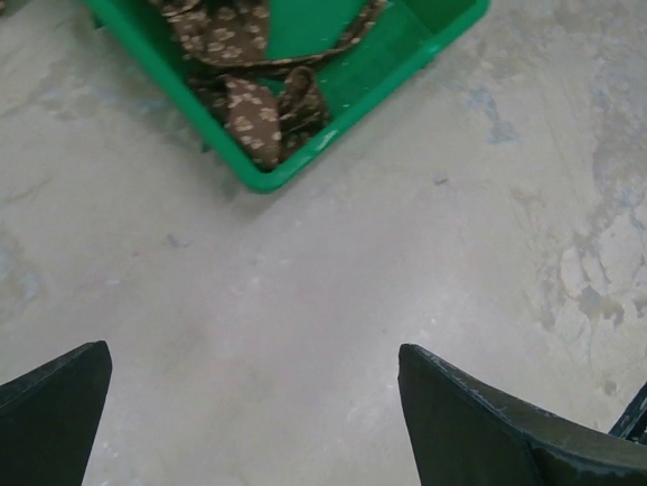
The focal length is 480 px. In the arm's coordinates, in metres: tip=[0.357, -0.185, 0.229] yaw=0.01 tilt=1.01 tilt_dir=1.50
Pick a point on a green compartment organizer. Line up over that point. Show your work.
Green compartment organizer: pixel (419, 25)
Going straight down, the gripper lands at: (224, 352)
Error right in the picture ≈ 0.160 m
Error up in the picture ≈ 0.280 m
Picture right, in the arm's axes = (cos(yaw), sin(yaw)) = (cos(0.01), sin(0.01)) = (1.000, 0.010)
Picture up, in the arm's axes = (-sin(yaw), cos(yaw)) = (-0.010, 1.000)
Move = error right * picture right + error up * picture up = 0.160 * (1.000, 0.010) + 0.280 * (-0.010, 1.000) = (0.157, 0.282) m
Target = tip + move = (0.357, -0.185) + (0.157, 0.282) = (0.514, 0.097) m
Length of the move = sqrt(0.157^2 + 0.282^2) = 0.323 m
Lined up before the move (within 0.02 m)? 0.323 >= 0.02, so no
